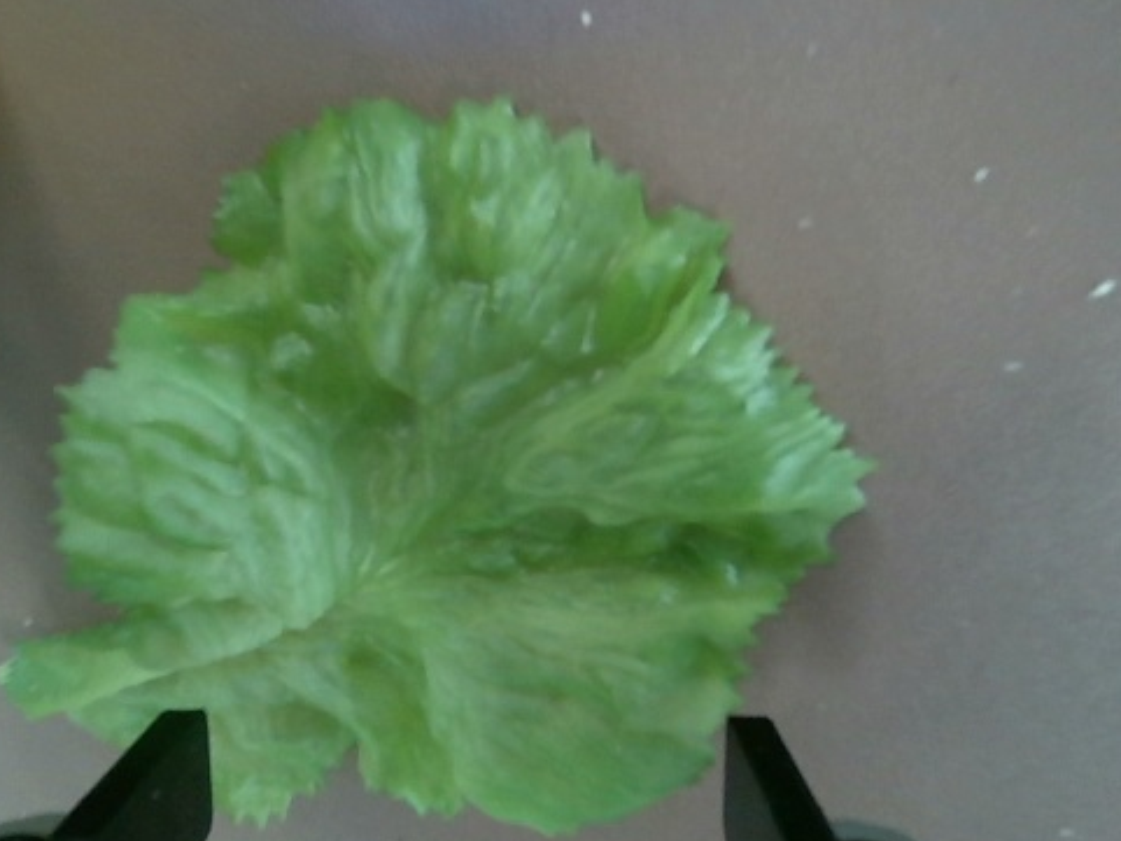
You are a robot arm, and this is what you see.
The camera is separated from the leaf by 148 mm.
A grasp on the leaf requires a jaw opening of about 114 mm.
